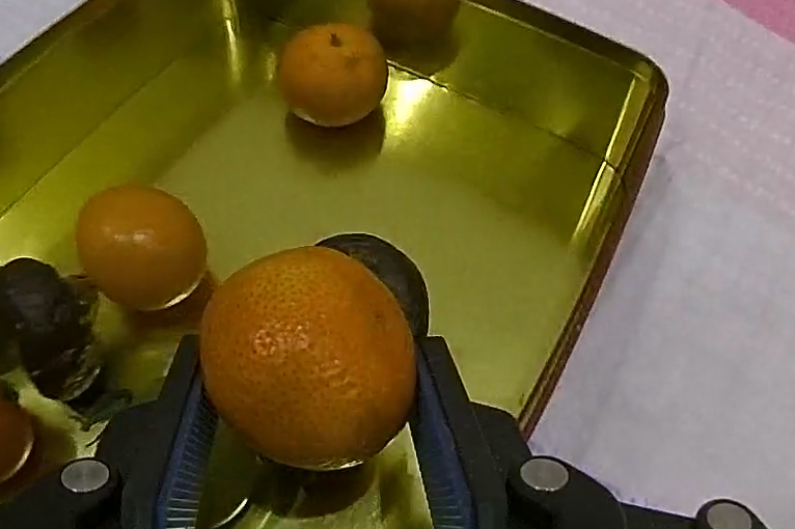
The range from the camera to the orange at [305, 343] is 3.8 in.
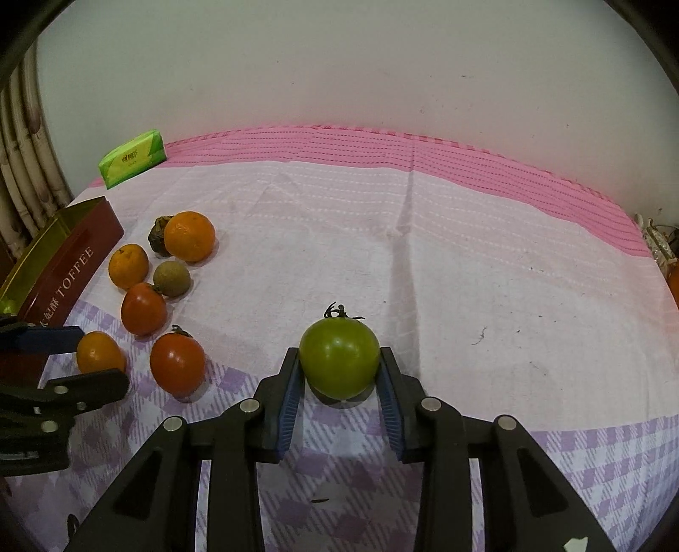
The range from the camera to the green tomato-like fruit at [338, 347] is 3.9 in.
